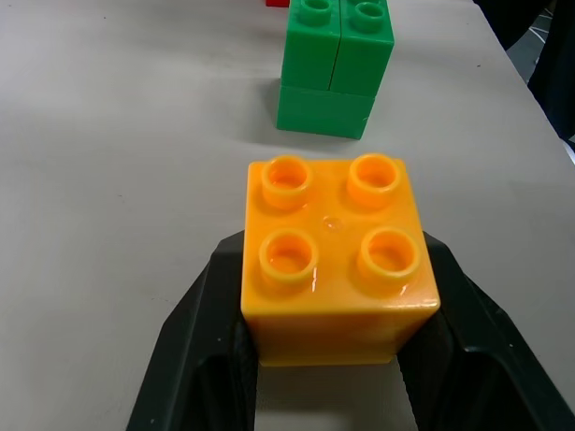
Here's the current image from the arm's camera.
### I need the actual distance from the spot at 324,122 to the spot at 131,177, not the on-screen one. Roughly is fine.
About 0.07 m

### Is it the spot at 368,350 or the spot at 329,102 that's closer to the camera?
The spot at 368,350

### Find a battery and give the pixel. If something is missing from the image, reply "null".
null

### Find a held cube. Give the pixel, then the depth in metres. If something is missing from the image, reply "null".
333,255, 0.07 m

